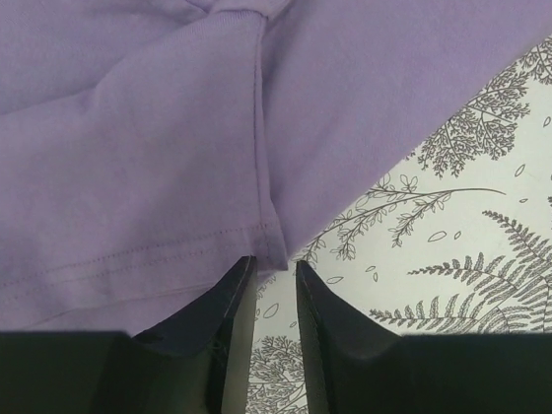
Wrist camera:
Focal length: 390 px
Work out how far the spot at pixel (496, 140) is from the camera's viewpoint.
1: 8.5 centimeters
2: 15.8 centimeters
2
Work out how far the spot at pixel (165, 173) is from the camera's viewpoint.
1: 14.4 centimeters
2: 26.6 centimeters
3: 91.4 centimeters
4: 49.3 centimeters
1
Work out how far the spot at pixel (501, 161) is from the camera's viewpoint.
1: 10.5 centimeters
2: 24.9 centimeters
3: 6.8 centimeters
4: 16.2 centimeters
4
